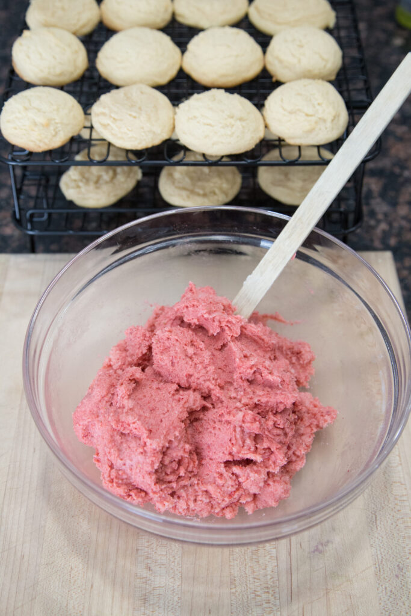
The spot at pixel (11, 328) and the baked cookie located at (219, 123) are 19.3cm apart.
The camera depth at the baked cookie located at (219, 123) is 56.4cm.
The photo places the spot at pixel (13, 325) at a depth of 56.5cm.
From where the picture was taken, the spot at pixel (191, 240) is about 56.1cm away.
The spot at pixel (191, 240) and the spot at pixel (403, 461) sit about 19.3cm from each other.
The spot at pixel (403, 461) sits 51.5cm from the camera.
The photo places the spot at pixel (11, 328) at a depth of 56.3cm.
